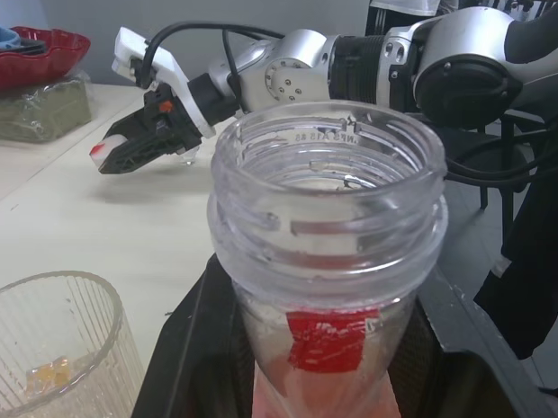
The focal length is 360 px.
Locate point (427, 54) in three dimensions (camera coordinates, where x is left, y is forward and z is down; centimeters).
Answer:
(-10.6, 25.2, -11.1)

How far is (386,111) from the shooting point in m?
0.069

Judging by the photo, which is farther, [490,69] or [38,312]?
[490,69]

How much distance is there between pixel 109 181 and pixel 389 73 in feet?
1.016

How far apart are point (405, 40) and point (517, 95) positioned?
0.087m

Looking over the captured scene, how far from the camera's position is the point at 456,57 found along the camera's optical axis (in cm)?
23.3

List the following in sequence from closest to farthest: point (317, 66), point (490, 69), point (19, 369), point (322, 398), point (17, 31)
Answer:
1. point (322, 398)
2. point (19, 369)
3. point (490, 69)
4. point (317, 66)
5. point (17, 31)

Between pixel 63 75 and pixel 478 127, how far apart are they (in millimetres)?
521

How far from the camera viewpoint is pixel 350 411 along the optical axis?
7.1 cm

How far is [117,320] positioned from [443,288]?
5.04 inches

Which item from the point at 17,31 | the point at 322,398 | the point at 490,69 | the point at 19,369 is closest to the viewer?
the point at 322,398

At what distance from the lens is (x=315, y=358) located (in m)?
0.059

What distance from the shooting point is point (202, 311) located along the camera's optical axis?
2.45 inches

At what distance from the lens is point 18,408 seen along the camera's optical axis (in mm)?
113

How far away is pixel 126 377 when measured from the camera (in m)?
0.156

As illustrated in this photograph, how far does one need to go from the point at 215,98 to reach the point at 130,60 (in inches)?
3.05

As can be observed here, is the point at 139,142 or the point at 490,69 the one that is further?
the point at 139,142

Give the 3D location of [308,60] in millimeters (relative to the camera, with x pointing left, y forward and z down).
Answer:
(-23, 281, -118)

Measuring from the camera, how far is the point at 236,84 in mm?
318

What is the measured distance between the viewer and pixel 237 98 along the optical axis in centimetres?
32.9

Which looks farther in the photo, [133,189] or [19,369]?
[133,189]

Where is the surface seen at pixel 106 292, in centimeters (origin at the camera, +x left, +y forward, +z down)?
(7.5, 15.4, 3.7)
